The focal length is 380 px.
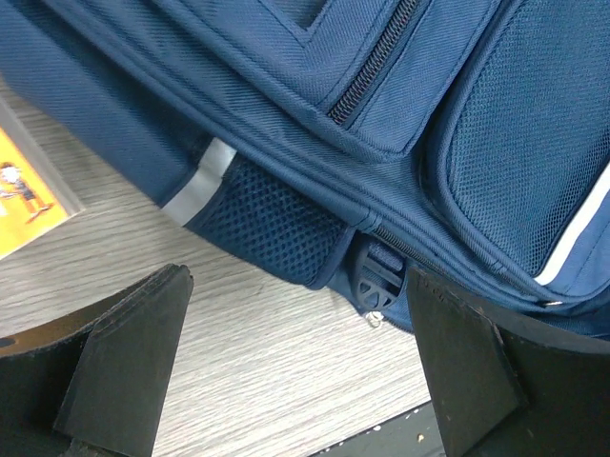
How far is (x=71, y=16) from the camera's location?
0.372ft

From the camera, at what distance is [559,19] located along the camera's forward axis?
169mm

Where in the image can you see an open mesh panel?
[267, 228]

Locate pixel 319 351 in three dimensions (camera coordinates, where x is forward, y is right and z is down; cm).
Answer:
(22.5, 0.8, 7.3)

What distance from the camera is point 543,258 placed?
0.19 metres

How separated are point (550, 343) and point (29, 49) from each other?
15.9cm

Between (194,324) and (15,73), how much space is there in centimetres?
13.2

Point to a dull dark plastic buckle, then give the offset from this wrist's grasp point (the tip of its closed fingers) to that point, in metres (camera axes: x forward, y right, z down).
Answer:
(379, 276), offset (0.026, 0.038, 0.003)

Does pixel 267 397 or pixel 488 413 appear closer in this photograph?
pixel 488 413

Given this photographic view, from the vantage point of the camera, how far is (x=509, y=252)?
7.19 inches

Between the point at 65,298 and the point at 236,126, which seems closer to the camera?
the point at 236,126

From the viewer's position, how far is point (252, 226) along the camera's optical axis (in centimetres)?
15.0

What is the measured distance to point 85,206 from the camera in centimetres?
17.2

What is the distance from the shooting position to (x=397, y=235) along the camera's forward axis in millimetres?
166

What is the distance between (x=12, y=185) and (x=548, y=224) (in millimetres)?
241

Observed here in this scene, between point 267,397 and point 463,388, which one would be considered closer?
point 463,388

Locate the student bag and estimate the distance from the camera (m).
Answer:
(315, 86), 0.133 m

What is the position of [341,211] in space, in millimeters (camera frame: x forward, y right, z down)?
(156, 15, -8)

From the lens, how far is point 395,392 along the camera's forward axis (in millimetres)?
249

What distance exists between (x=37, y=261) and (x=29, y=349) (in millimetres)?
125
